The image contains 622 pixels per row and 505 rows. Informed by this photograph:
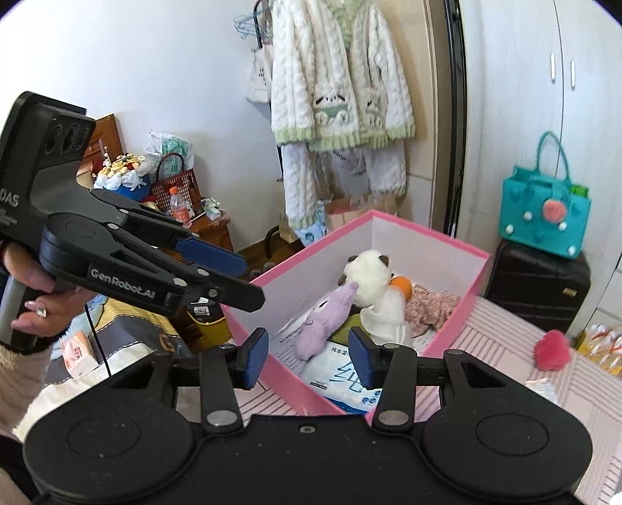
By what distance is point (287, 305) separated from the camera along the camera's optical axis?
39.9cm

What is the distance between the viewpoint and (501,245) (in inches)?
30.43

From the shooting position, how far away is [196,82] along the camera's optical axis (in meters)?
1.075

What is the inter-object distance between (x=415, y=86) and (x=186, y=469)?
1285 millimetres

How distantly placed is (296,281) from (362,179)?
1.224 metres

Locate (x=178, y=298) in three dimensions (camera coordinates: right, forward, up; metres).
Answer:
(-0.063, 0.131, -0.014)

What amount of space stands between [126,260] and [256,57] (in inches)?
55.09

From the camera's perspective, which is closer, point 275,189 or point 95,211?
point 95,211

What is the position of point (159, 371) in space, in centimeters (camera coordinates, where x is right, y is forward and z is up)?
(-4.6, 7.7, -3.1)

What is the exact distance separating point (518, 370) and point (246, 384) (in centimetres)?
37.7

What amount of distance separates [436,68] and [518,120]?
0.406 meters

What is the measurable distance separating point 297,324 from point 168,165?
1049mm

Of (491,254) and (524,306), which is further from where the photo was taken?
(491,254)

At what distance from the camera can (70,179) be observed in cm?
14.4

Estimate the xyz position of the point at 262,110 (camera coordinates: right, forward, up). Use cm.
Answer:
(-23.5, 133.9, 83.1)

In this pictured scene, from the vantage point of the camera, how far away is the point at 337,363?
0.341 meters

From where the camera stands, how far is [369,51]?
818 millimetres

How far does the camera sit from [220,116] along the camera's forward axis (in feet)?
4.041

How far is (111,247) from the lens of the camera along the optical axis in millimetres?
118

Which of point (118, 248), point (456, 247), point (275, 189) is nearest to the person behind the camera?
point (118, 248)

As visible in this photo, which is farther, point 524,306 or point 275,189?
point 275,189

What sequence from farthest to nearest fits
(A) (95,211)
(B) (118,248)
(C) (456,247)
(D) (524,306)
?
(D) (524,306) > (C) (456,247) > (A) (95,211) > (B) (118,248)

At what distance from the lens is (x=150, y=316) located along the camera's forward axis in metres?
0.900
